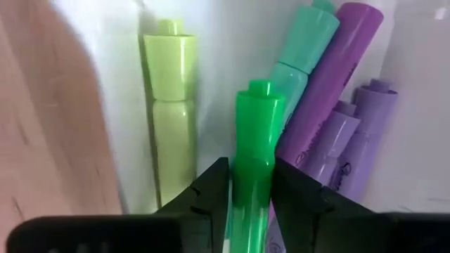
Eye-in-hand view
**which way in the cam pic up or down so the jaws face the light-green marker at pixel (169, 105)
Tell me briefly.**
Up in the wrist-cam view.

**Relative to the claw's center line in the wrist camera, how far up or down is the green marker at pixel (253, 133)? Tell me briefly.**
Just 0.9 inches up.

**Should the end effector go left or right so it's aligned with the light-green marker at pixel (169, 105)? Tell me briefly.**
Confirmed: left.

